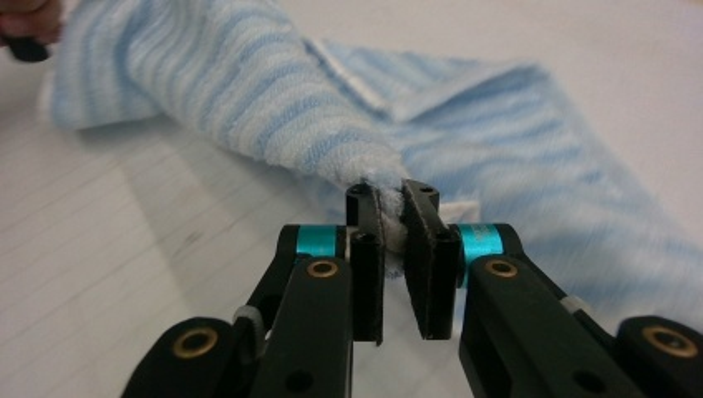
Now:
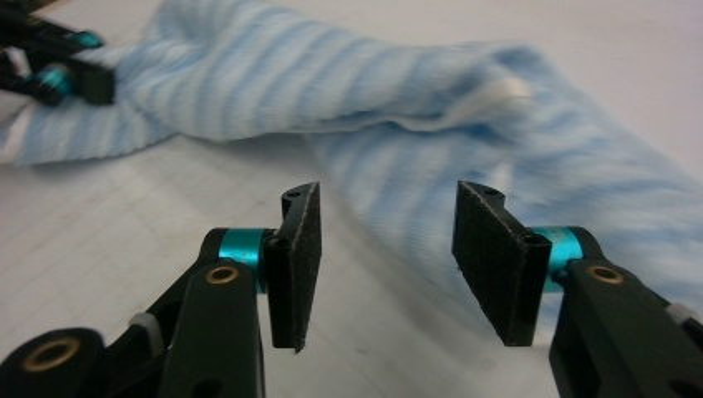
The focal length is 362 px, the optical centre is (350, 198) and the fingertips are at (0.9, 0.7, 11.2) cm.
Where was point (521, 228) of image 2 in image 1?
[438, 224]
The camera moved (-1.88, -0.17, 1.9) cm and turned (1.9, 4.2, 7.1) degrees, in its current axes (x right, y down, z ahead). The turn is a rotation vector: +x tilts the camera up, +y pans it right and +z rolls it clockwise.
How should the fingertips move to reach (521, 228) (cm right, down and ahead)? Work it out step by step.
Match in image 1: (438, 224)
Lens distortion: small
Corrected for the turn = (438, 224) rotated by (-1.9, -4.2, -7.1) degrees = (414, 226)
Disparity in x = 414 - 521 = -107 px
Pixels from centre = 414 - 350 = 64 px
Depth = (focal length × move right - pixels from centre × move ahead) / disparity = (362 × (-1.88) - 64 × 1.9) / (-107) = (-680.56 - 121.6) / (-107) = -802.16 / (-107) = 7.5 cm
Right of the camera = (x - centre x) × depth / focal length = (521 - 350) × 7.5 / 362 = 3.5 cm
Down from the camera = (y - centre y) × depth / focal length = (228 - 198) × 7.5 / 362 = 0.6 cm
Offset = (right, down, depth) - fingertips = (3.5, 0.6, 7.5) - (0.9, 0.7, 11.2) = (2.6, -0.1, -3.7) cm
Between the fingers? maybe
